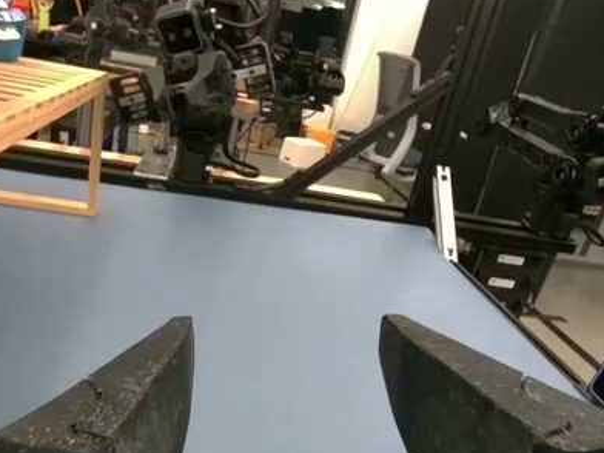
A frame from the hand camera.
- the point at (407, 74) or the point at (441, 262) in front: the point at (441, 262)
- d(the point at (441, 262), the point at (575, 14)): 3.009 m
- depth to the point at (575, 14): 3.095 m
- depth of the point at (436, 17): 3.219 m
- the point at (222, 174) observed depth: 0.775 m
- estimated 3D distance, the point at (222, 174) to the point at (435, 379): 0.715 m
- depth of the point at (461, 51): 0.752 m
